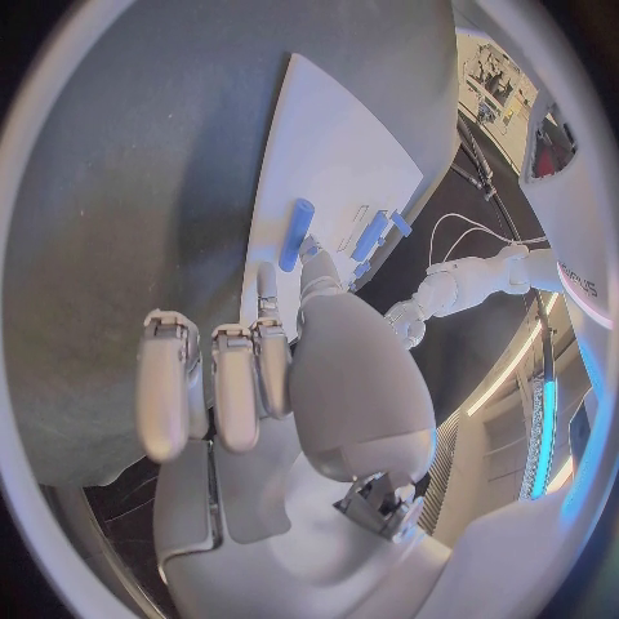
What's the z-distance of the peg @ (x=298, y=232) from the camera in mm? Digits only. Write 'None' for anything that's not in the picture.
117
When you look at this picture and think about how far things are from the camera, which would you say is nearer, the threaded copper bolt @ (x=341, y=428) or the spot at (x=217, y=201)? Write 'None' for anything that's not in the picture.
None
